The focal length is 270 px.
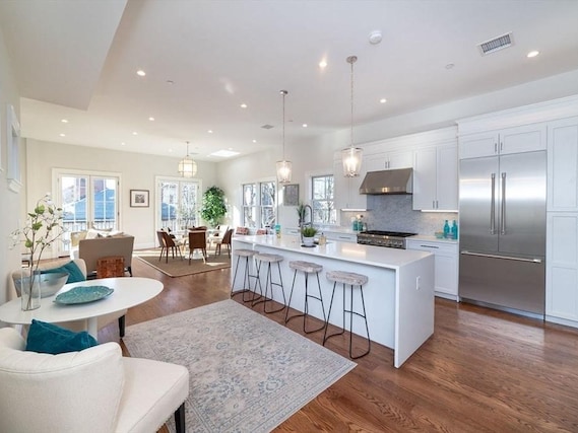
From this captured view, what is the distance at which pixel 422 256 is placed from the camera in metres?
2.79

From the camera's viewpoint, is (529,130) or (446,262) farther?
(446,262)

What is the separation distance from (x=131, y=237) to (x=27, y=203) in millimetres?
4123

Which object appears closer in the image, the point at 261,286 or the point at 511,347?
the point at 511,347

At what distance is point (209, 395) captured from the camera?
2.05m

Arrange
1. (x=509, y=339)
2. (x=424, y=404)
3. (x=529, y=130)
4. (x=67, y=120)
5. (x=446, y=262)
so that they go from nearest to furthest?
(x=424, y=404) < (x=509, y=339) < (x=529, y=130) < (x=446, y=262) < (x=67, y=120)

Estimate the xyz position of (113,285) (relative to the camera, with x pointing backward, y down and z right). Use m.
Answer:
(-2.21, 0.56, -1.42)

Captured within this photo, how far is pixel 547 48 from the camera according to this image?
288 cm

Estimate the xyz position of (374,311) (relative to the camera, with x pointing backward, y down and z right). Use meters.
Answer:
(-2.91, 1.03, 0.92)

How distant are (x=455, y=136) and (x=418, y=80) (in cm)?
118

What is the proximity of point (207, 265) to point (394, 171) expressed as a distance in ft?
15.4

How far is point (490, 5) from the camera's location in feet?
7.43

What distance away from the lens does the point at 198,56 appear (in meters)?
3.09

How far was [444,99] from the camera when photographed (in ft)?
14.2

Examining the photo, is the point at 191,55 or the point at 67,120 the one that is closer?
the point at 191,55

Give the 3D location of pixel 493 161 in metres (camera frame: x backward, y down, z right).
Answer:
(-3.72, -0.76, 2.85)

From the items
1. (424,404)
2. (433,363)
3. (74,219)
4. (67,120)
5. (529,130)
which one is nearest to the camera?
(424,404)

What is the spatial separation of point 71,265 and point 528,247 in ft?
17.0

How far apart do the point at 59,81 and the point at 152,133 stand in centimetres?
342

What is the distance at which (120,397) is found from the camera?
1.14 metres

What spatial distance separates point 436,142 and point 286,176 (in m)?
2.55

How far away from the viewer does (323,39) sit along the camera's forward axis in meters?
2.74

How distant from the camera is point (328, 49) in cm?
291
